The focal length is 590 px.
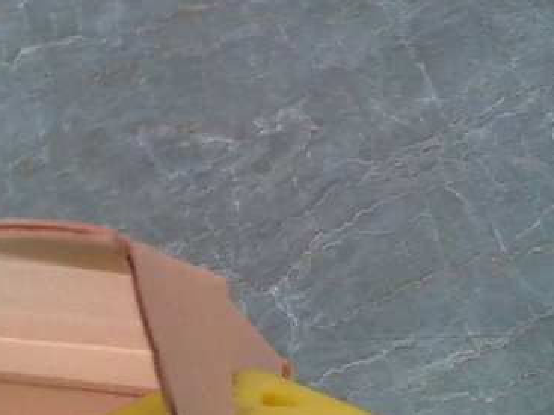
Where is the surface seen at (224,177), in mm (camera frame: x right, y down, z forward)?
(-24, -14, 262)

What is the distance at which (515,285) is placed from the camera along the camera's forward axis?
0.240 m

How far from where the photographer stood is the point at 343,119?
0.275 metres

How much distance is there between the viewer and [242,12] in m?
0.306

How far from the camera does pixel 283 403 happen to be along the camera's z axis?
8.3 centimetres

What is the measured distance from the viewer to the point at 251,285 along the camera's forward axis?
0.239 metres

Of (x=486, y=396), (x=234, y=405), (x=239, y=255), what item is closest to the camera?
(x=234, y=405)

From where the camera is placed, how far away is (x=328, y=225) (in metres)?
0.251

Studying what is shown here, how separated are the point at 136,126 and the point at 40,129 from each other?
0.154 ft

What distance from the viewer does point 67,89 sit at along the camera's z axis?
284 mm

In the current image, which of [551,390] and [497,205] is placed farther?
[497,205]

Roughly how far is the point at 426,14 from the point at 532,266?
0.140 meters

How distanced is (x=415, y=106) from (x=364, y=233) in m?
0.071

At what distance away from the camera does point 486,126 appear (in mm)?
274

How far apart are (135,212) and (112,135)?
43 millimetres

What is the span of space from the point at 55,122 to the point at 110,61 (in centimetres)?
4.4

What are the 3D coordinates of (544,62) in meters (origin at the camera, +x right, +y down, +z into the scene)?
(0.129, -0.070, 0.291)

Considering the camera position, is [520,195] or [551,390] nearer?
[551,390]

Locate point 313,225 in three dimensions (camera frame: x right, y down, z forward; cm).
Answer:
(1.5, 0.7, 25.1)

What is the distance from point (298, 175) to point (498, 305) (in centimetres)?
9.6

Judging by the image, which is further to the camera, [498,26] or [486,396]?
[498,26]

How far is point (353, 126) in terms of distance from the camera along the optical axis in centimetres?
27.4

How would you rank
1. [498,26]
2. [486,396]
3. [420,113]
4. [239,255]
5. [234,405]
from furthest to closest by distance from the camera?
[498,26] → [420,113] → [239,255] → [486,396] → [234,405]
